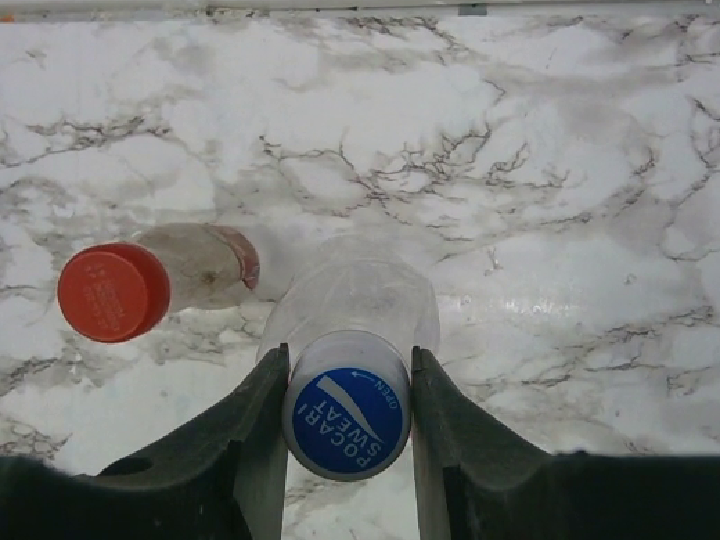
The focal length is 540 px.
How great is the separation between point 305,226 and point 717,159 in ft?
0.867

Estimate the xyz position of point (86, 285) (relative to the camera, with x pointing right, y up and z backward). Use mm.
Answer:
(-108, -6, -216)

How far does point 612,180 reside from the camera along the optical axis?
1.110 feet

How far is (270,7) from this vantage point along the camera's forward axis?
0.367m

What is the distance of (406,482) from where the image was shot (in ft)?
1.134

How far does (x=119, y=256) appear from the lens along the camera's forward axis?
8.48 inches

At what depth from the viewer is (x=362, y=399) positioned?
0.405 ft

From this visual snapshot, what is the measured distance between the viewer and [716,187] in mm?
331

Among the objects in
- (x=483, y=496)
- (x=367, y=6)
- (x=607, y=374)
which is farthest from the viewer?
(x=367, y=6)

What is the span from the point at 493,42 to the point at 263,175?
171 mm

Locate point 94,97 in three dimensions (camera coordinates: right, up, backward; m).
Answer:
(-0.180, 0.117, -0.376)

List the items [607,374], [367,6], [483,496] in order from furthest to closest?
[367,6], [607,374], [483,496]

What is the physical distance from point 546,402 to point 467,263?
101 mm

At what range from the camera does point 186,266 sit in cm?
25.4

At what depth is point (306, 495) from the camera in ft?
1.155

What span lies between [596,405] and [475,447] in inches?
11.55

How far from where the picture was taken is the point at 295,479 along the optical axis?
1.159 feet

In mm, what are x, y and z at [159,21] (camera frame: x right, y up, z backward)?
(-134, 167, -373)

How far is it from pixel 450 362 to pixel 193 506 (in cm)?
29.5

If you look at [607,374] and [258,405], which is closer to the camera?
[258,405]

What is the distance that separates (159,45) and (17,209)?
150mm

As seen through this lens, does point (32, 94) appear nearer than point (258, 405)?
No
